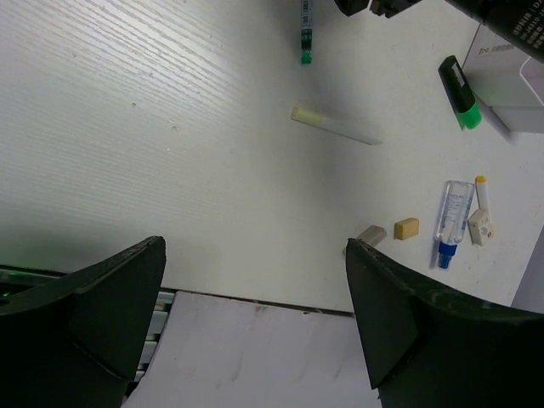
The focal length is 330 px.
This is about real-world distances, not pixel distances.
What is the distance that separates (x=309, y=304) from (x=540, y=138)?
1.744ft

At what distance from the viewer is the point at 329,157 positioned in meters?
0.35

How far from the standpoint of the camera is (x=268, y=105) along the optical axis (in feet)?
1.00

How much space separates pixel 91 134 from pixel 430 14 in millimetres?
386

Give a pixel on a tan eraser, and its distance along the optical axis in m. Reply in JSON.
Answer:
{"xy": [407, 228], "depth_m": 0.432}

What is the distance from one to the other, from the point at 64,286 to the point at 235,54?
24.4cm

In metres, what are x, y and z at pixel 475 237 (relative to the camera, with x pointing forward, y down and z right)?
(0.537, 0.049, 0.341)

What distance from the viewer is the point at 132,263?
114 millimetres

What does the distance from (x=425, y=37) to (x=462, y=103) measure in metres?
0.10

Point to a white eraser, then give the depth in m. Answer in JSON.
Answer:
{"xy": [481, 228], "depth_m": 0.526}

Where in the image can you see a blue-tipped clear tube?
[453, 223]

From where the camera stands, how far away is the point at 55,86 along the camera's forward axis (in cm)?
22.3

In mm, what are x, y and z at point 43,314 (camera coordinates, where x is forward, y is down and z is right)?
(70, 23, -47)

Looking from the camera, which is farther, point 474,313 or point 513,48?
point 513,48

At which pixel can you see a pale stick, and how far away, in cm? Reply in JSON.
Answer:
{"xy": [336, 126], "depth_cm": 34.5}

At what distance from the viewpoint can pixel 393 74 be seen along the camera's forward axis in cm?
37.2

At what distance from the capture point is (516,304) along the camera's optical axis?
719 mm

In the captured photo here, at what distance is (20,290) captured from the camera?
9.31 inches

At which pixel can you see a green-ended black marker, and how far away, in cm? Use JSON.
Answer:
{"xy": [459, 92], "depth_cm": 42.1}

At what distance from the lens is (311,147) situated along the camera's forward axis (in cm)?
33.9

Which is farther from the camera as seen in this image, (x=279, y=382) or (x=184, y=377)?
(x=279, y=382)

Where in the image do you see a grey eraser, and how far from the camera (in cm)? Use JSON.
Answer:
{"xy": [372, 236], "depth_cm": 39.6}
